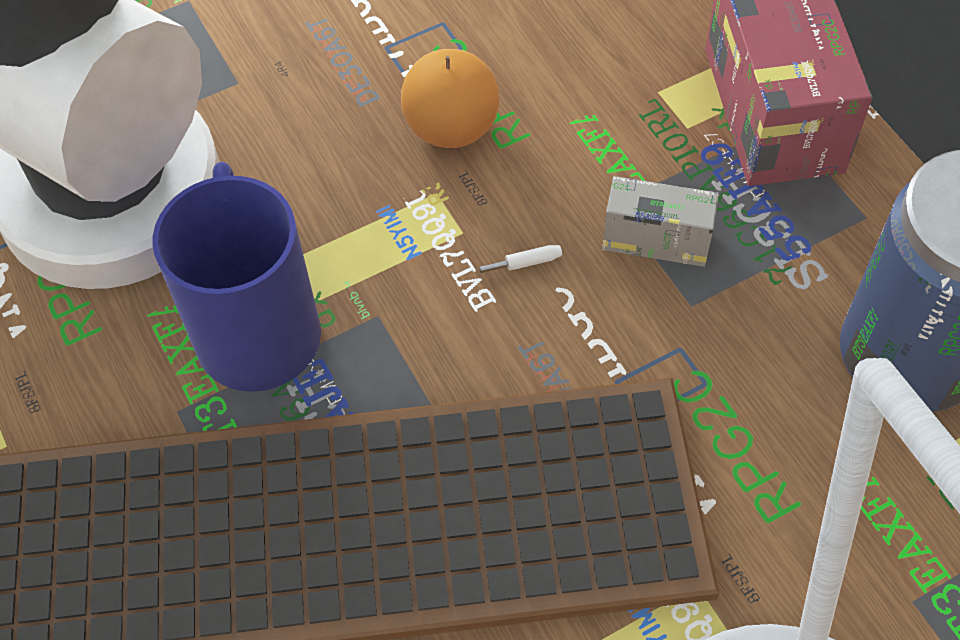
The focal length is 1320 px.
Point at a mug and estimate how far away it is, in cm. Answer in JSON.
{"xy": [232, 252], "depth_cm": 77.9}
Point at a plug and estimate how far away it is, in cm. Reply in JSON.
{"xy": [525, 258], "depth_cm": 81.1}
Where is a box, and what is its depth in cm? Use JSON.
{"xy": [787, 86], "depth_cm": 78.9}
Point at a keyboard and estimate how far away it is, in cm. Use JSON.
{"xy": [360, 523], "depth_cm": 71.6}
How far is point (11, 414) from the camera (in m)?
0.77
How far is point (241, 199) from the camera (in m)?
0.74
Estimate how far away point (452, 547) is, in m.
0.71
